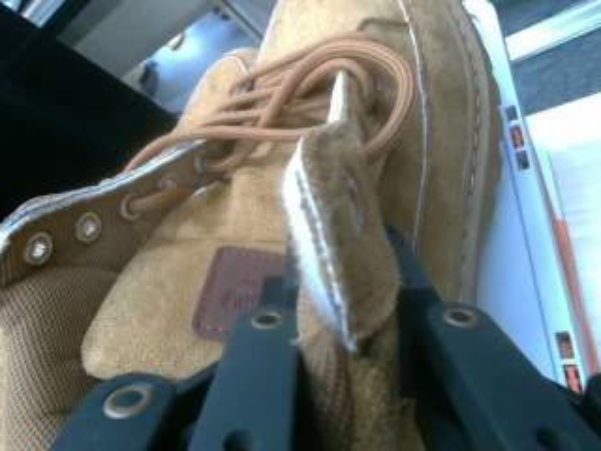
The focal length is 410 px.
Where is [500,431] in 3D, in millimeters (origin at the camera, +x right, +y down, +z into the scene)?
(24, 25, 49)

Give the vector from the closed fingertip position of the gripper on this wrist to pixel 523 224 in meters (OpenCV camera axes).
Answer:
(0.087, -0.007, 0.064)

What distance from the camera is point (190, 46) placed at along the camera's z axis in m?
1.661

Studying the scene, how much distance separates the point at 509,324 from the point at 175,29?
3.107 ft

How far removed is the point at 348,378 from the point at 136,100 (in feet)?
2.334

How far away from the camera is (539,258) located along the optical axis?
0.556 ft

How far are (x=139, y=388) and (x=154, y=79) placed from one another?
6.179ft

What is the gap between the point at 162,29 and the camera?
34.61 inches

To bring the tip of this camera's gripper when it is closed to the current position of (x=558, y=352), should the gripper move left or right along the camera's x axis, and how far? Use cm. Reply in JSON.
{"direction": "right", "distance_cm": 9.1}

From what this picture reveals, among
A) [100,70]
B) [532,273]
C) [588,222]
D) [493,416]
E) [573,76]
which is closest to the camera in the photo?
[493,416]

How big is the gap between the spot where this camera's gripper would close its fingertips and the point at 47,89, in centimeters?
63.9

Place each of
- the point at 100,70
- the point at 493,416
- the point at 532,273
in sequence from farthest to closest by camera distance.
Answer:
the point at 100,70 > the point at 532,273 > the point at 493,416

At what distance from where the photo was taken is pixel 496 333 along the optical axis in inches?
2.72

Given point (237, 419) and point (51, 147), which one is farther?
point (51, 147)

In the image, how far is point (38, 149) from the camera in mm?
596

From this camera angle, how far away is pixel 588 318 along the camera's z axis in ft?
0.941

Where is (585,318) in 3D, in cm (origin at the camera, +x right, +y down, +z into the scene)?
(20.3, 6.6, 28.8)

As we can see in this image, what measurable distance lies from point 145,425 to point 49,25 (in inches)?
25.31

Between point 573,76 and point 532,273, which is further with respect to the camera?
point 573,76

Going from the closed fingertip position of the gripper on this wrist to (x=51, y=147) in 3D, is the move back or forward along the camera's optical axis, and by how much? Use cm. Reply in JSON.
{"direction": "forward", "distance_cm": 49.3}

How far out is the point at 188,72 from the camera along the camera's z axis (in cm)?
160.6

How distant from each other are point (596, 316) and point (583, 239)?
5.7 centimetres

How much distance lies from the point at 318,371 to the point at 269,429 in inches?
0.64

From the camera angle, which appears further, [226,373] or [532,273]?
[532,273]

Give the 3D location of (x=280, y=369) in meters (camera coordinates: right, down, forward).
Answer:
(-0.003, 0.022, 0.064)

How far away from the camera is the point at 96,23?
76.3 cm

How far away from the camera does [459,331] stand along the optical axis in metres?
0.070
